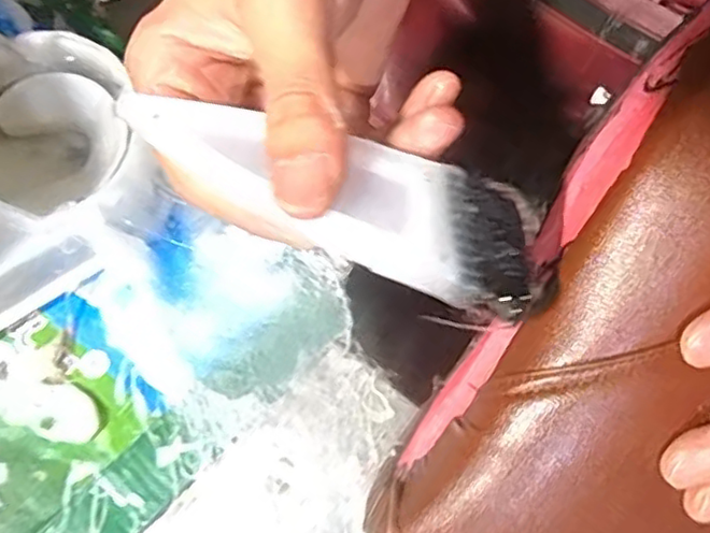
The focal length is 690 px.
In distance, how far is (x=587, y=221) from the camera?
220mm

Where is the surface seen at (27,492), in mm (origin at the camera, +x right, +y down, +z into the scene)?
(-142, 98, 298)

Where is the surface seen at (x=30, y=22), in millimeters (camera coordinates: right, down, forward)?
(-172, -130, 364)

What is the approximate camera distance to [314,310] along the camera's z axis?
0.313m

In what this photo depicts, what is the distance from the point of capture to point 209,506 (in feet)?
0.992

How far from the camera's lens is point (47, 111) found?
305 mm

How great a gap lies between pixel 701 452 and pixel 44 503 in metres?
0.260

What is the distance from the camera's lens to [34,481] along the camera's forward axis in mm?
299

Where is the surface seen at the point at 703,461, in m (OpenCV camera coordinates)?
(0.107, 0.060, 0.211)

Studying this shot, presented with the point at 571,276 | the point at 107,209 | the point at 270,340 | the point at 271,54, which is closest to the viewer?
the point at 271,54

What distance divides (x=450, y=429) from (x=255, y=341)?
10.7 centimetres

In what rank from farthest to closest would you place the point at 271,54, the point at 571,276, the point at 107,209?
the point at 107,209, the point at 571,276, the point at 271,54

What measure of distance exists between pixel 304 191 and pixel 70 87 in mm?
170

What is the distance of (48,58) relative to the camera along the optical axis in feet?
0.969

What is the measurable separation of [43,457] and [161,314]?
0.262 ft

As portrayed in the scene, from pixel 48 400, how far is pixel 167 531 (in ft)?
0.259

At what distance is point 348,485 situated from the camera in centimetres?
31.0

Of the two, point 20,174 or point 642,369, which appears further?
point 20,174

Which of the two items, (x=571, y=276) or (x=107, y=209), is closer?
(x=571, y=276)

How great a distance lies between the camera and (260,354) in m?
0.308

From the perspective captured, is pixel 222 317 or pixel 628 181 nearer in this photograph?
pixel 628 181

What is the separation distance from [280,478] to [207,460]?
34mm

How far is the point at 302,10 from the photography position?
19.6 cm
